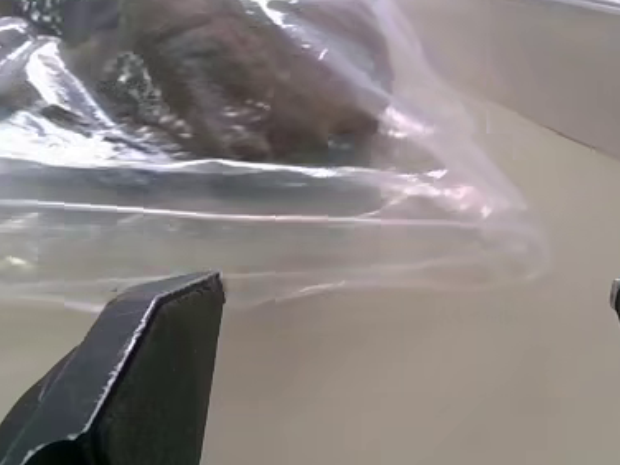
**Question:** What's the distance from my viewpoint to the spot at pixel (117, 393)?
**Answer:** 2.5 in.

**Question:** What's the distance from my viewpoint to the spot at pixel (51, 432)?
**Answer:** 2.3 in.

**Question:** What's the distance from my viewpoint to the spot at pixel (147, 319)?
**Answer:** 3.0 in.

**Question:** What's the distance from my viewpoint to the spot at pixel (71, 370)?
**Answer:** 2.7 in.

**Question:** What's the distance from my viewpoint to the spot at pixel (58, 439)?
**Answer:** 2.3 in.

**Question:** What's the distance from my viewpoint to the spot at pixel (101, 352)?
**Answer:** 2.8 in.

